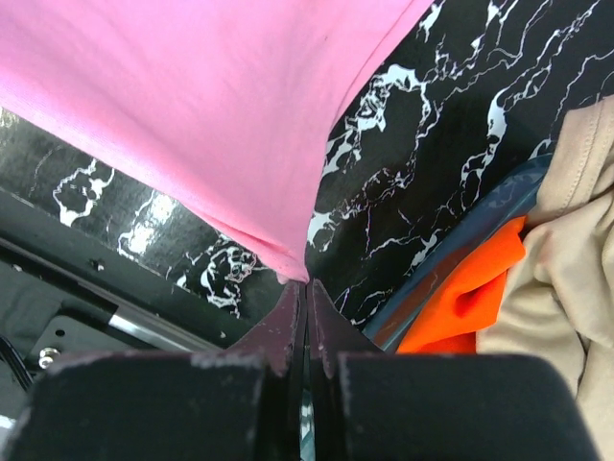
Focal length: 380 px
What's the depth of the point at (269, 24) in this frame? 213 mm
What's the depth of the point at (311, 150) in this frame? 239 mm
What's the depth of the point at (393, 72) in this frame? 246 mm
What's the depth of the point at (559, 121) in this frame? 279 mm
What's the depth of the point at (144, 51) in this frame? 198 mm
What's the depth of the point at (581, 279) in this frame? 199 mm
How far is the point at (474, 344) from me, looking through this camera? 225 mm
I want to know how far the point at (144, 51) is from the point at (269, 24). 70 mm
